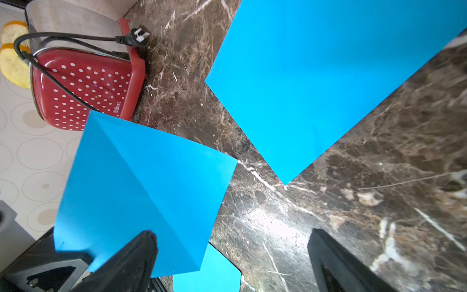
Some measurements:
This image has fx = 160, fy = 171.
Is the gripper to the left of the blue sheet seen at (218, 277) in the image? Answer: no
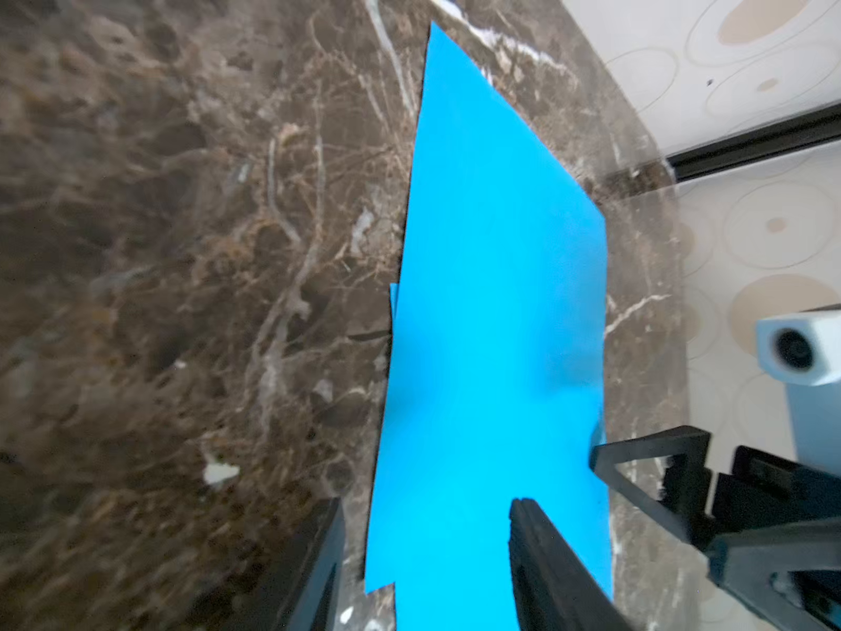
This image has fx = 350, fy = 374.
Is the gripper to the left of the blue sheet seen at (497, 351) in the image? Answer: yes
